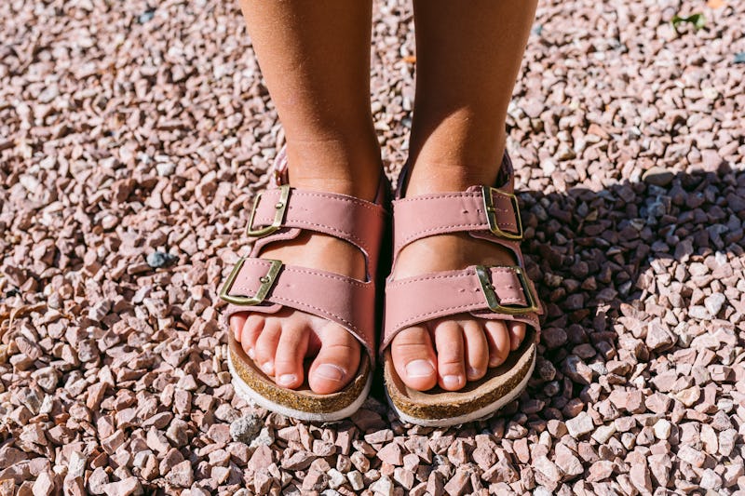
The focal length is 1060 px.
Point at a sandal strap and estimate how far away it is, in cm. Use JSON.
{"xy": [302, 295], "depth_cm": 52.6}
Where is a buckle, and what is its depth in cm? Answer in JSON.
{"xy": [259, 292], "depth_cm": 53.1}
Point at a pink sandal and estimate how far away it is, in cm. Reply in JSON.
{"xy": [462, 297], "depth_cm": 52.4}
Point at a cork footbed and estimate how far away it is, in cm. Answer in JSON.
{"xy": [465, 397], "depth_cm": 50.6}
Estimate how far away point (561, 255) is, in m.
0.604
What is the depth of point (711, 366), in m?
0.543
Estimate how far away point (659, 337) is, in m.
0.554
